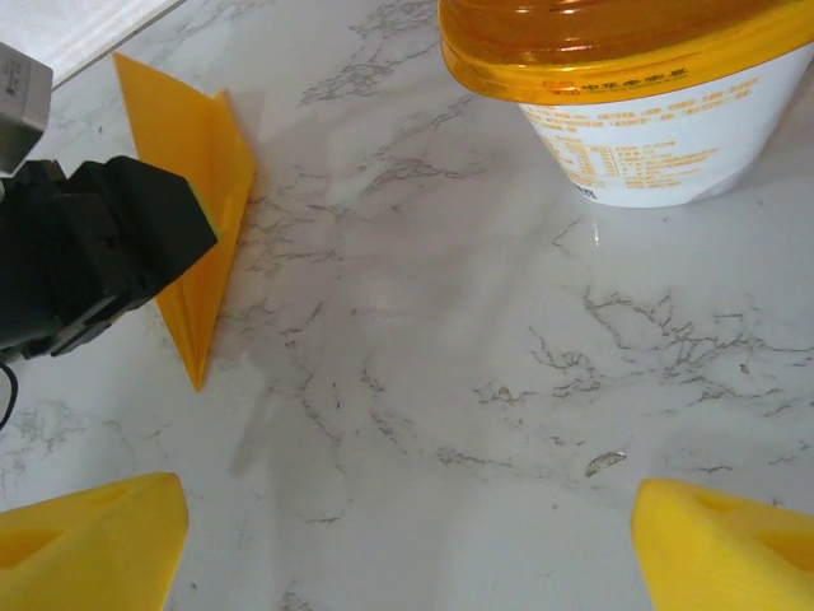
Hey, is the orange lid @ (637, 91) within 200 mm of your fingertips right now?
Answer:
yep
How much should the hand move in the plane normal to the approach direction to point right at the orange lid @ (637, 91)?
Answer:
right: 49 mm and up: 70 mm
